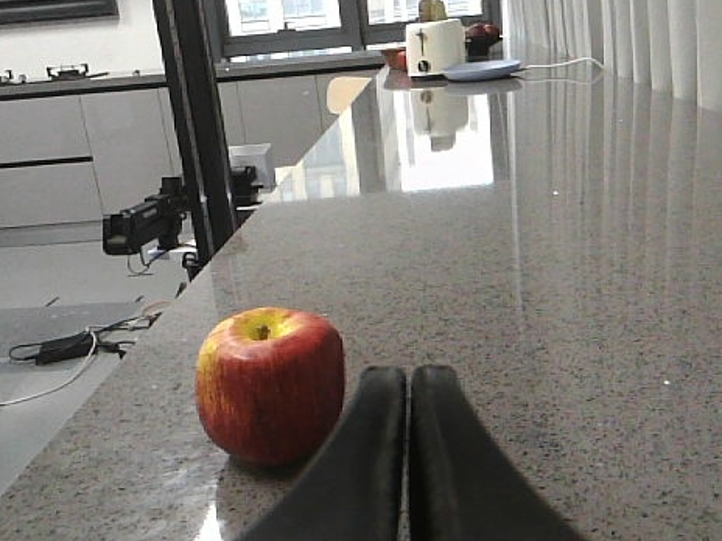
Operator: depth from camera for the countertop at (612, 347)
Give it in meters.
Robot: 0.453 m.
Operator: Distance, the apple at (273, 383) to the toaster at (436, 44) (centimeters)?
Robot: 202.4 cm.
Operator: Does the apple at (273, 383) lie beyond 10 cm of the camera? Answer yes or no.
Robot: Yes.
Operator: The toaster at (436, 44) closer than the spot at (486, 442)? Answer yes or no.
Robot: No.
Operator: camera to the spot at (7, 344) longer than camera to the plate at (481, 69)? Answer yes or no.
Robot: Yes.
